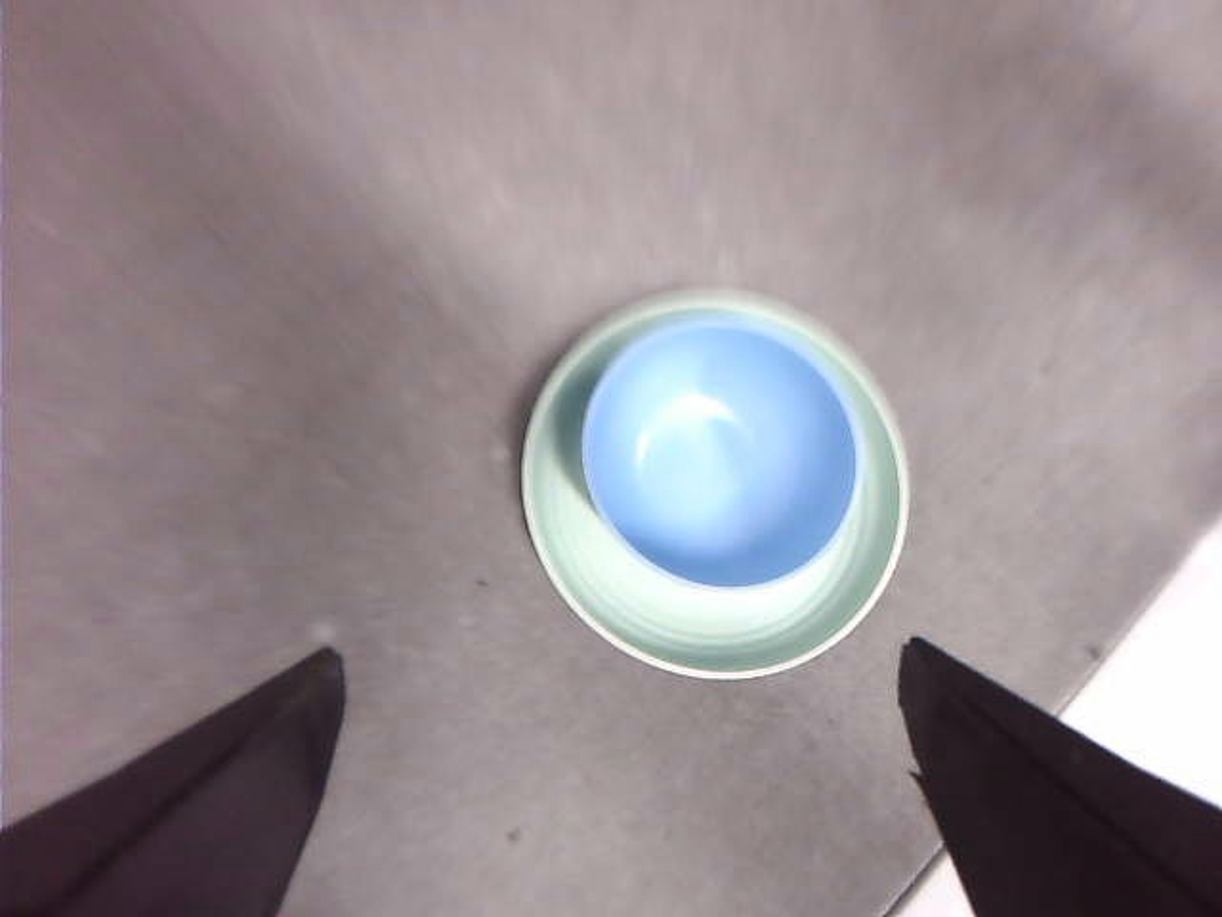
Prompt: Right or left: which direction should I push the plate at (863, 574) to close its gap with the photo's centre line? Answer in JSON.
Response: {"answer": "left"}

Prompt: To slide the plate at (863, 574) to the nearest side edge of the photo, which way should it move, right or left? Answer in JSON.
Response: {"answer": "right"}

